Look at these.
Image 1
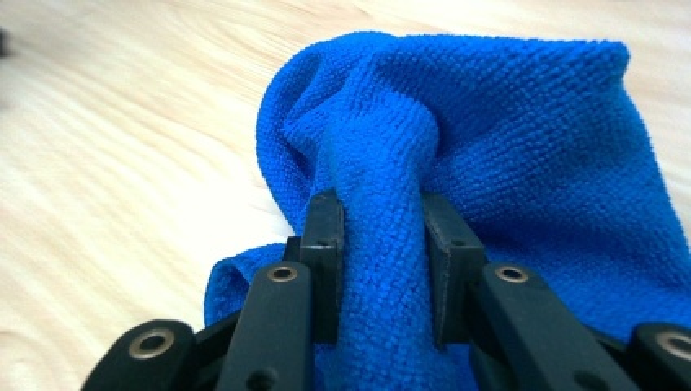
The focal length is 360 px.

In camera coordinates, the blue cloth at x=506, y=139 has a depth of 9 centimetres.
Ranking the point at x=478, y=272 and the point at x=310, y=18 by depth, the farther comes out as the point at x=310, y=18.
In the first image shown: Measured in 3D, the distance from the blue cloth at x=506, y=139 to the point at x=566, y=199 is 2 centimetres.
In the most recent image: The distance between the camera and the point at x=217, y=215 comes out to 17 centimetres.
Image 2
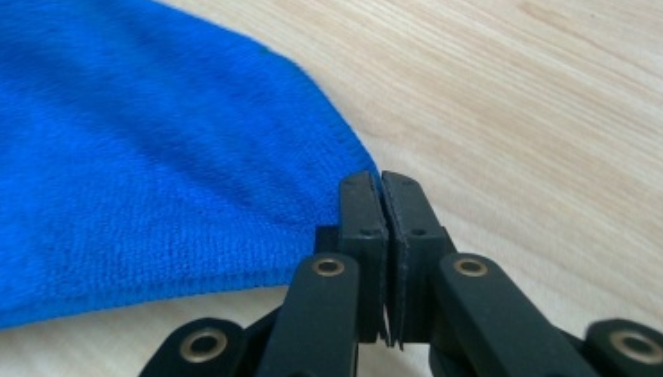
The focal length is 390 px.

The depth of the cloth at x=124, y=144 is 13 centimetres.
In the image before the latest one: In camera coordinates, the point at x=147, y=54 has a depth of 28 centimetres.
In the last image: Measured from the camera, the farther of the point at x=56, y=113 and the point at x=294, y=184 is the point at x=56, y=113.
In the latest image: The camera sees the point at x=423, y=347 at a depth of 11 centimetres.
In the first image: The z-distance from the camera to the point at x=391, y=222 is 8 centimetres.
